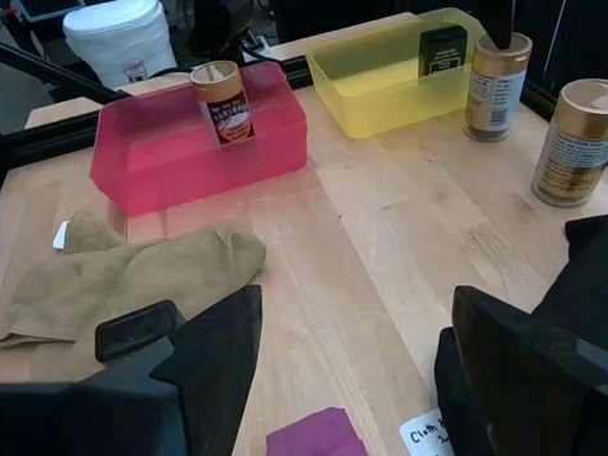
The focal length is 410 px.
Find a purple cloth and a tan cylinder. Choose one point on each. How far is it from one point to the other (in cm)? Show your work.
Purple cloth: at (321, 436), depth ≈ 27.9 cm
Tan cylinder: at (597, 103), depth ≈ 35.3 cm
Gap across the image ≈ 34.7 cm
Depth gap = 35.3 - 27.9 = 7.4 cm
Distance = √(gap across the image² + depth gap²) = √(34.7² + 7.4²) = 35.5 cm
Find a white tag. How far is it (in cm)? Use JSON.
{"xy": [424, 436], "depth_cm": 29.0}
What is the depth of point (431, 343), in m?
0.34
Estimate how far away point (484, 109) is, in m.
0.48
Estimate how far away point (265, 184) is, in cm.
50.7
